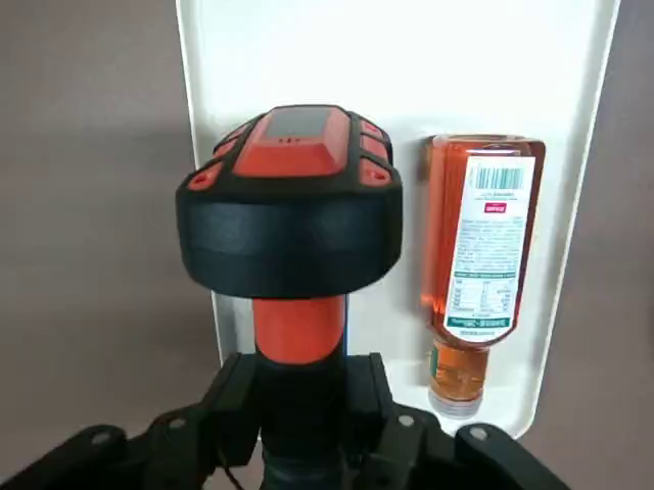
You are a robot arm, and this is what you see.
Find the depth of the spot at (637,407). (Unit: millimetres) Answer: About 336 millimetres from the camera.
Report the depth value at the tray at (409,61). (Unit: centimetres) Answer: 25 centimetres from the camera.
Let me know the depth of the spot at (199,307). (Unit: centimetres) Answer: 32 centimetres from the camera.
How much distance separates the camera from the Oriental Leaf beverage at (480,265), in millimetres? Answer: Somewhere near 234 millimetres.
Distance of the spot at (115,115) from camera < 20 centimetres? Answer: Nope
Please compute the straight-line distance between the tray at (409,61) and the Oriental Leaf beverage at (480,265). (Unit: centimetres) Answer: About 14 centimetres, straight-line.
